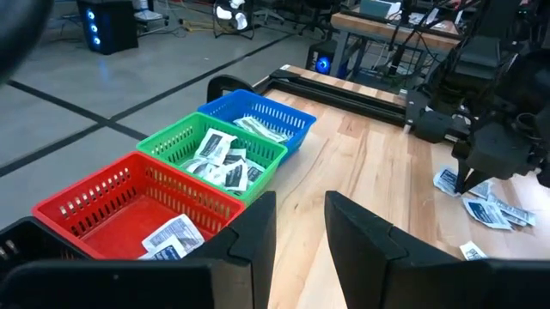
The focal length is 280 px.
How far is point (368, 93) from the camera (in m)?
0.709
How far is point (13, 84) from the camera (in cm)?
222.5
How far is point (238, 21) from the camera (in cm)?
394.3
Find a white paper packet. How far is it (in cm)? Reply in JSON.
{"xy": [180, 227], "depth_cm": 27.7}
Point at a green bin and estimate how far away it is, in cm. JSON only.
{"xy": [173, 144], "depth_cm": 37.3}
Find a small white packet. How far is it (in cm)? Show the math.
Pixel: (215, 146)
Endpoints: (208, 159), (222, 132)
Size in pixels = √((222 − 208)² + (159 − 132)²) = 30 px
Actual size ≈ 4.3 cm
Depth = focal length × actual size ÷ size in pixels = 280 × 4.3 ÷ 30 = 40.1 cm
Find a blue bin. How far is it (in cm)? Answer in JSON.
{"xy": [239, 104], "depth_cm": 49.1}
